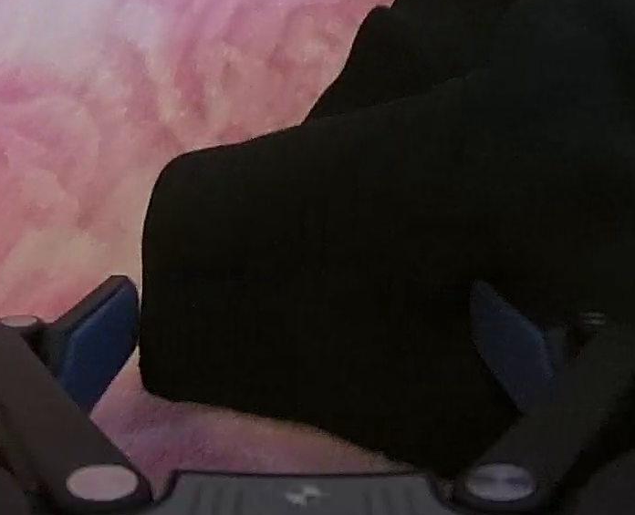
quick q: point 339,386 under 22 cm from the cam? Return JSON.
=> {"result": true}
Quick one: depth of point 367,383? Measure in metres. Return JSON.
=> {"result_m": 0.151}
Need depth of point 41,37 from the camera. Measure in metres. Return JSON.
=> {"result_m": 0.192}
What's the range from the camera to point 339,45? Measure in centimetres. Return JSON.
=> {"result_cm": 19.7}
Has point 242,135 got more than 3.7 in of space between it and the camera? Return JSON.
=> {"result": true}
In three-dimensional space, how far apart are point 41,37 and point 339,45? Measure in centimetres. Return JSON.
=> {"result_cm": 9.2}
